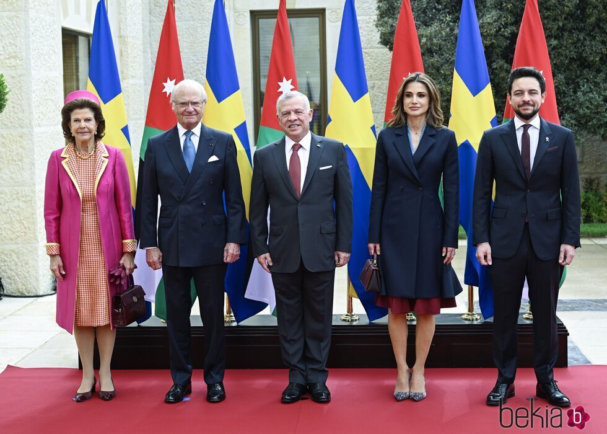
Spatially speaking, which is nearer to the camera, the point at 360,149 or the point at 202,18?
the point at 360,149

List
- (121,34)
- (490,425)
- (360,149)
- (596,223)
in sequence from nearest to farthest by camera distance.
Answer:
(490,425) → (360,149) → (121,34) → (596,223)

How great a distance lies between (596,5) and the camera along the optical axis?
9320mm

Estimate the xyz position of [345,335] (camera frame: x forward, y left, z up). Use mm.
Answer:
(4898, -265, -747)

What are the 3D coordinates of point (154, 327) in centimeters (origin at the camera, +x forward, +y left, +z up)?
(499, 96, -71)

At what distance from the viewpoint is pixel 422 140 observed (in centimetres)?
423

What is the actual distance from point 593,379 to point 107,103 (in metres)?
3.51

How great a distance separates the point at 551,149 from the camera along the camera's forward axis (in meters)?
4.03

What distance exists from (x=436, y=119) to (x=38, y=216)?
4.54 metres

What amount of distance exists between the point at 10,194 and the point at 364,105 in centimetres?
393

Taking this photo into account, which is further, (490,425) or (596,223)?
(596,223)

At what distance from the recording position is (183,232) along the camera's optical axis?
4.25m

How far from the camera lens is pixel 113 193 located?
4.39 metres

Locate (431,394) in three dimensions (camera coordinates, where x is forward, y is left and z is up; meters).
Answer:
(4.38, -0.72, -1.01)

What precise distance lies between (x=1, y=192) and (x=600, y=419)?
18.7 feet

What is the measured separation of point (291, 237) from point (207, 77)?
1483mm

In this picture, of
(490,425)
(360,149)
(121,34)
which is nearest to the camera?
(490,425)

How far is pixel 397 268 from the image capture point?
14.1 feet

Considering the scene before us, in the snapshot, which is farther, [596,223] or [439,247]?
[596,223]

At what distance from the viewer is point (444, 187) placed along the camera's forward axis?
13.9 feet

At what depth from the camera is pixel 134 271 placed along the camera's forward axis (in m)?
5.19

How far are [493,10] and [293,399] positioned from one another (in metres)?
6.74

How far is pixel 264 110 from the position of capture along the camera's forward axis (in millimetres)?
5125
